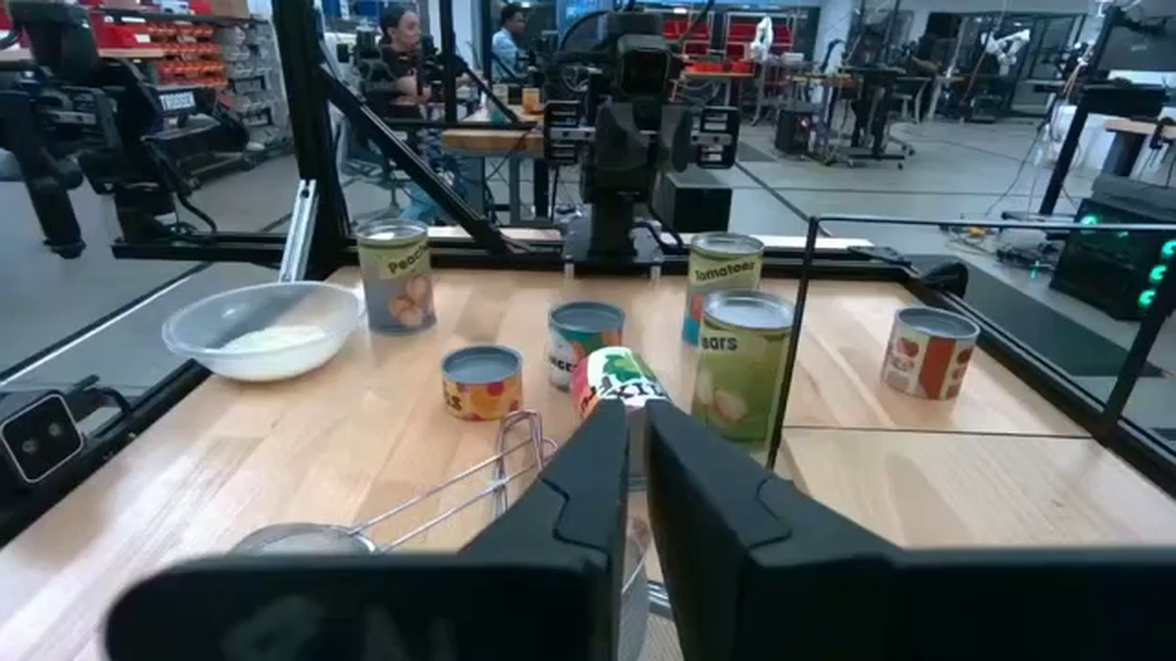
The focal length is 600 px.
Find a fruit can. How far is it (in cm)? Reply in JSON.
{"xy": [394, 239], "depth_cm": 54.3}
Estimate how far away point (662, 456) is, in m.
0.087
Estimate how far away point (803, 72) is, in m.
4.597
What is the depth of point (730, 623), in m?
0.067
